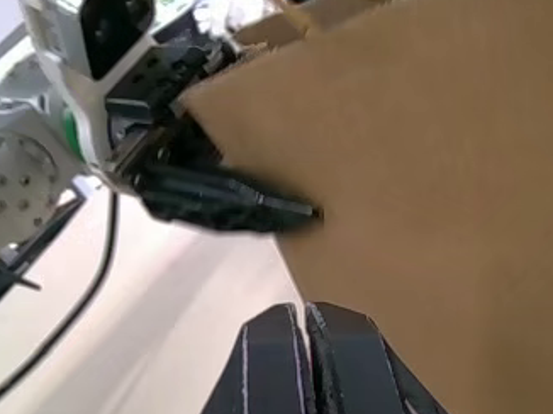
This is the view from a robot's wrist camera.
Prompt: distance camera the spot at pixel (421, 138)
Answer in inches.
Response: It's 5.8 inches away.

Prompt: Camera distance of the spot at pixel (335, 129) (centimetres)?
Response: 17.0 centimetres from the camera.

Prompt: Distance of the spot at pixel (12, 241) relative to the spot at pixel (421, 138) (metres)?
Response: Around 0.212 metres, point to point.

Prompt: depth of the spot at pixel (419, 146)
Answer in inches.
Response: Looks like 5.9 inches.

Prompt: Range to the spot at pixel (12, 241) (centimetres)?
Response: Around 29.5 centimetres.

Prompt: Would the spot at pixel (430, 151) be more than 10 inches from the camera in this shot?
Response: No.

